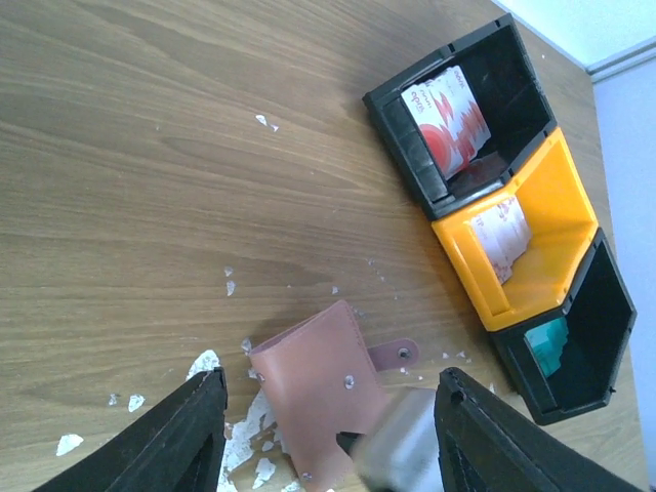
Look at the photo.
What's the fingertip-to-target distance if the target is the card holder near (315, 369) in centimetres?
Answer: 17.4 centimeters
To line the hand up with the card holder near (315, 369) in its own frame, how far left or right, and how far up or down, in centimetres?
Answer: left: 0.8 centimeters; down: 11.2 centimeters
